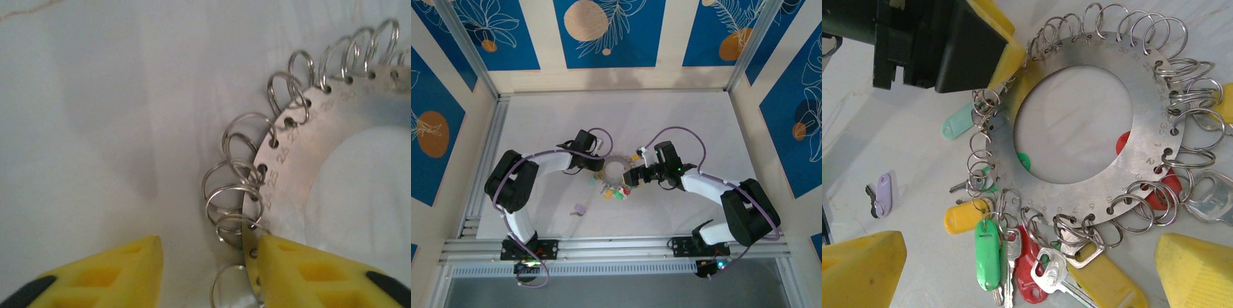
How far is the pale lilac key @ (882, 194) beyond pixel (985, 148) as seen from the camera? Roughly is fine.
The depth gap between pixel (985, 148) and the farther pale lilac key @ (882, 194) is 6 centimetres.
Estimate the depth separation of pixel (920, 223) relative to pixel (902, 242). Roughly is fine.
The depth gap between pixel (902, 242) and the farther pixel (920, 223) is 14 centimetres.
How much distance separates the camera from pixel (1061, 37)? Roughly is fine.
In camera coordinates, pixel (1061, 37) has a depth of 20 centimetres.
Say the depth of pixel (1184, 32). Roughly is fine.
From where the picture was taken, pixel (1184, 32) is about 15 centimetres away.
How far does pixel (1061, 37) sit from the pale lilac key @ (882, 194)? Roughly is fine.
The segment joining the pale lilac key @ (882, 194) and pixel (1061, 37) has a length of 24 centimetres.
So how far away from us is pixel (873, 124) in this picture? Roughly is fine.
Pixel (873, 124) lies at roughly 33 centimetres from the camera.
What distance separates pixel (852, 87) from the camera? Roughly is fine.
Pixel (852, 87) has a depth from the camera of 40 centimetres.
